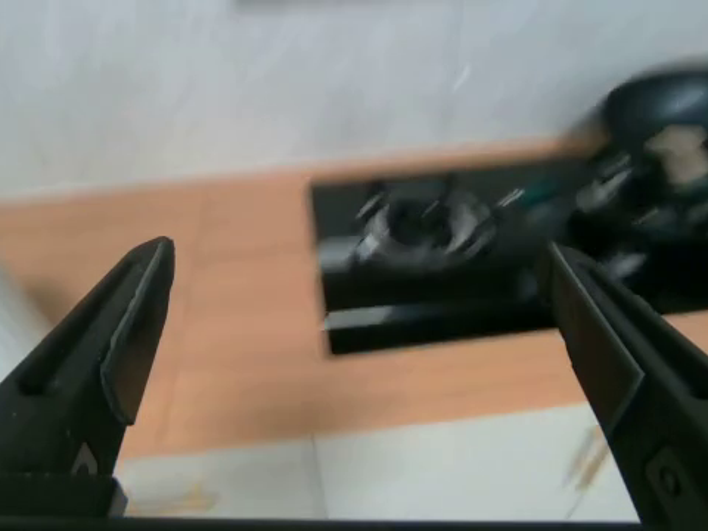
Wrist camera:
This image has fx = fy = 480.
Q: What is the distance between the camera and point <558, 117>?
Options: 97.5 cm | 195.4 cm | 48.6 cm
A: 97.5 cm
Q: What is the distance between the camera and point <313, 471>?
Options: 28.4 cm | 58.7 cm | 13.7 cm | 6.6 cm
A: 58.7 cm
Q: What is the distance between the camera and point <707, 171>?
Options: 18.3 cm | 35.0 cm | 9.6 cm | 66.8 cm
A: 66.8 cm
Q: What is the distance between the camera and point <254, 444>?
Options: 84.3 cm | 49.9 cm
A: 49.9 cm
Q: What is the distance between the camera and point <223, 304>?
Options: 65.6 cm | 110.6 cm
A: 65.6 cm
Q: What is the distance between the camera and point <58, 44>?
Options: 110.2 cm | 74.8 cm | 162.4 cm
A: 74.8 cm
